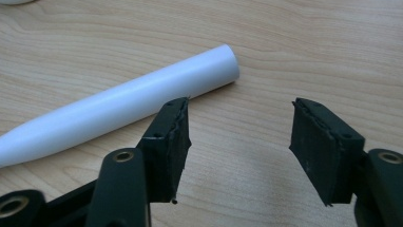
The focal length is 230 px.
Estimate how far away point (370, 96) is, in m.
0.15
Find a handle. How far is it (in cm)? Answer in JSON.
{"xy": [118, 102], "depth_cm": 14.0}
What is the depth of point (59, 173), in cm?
13.5
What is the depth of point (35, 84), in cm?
17.3
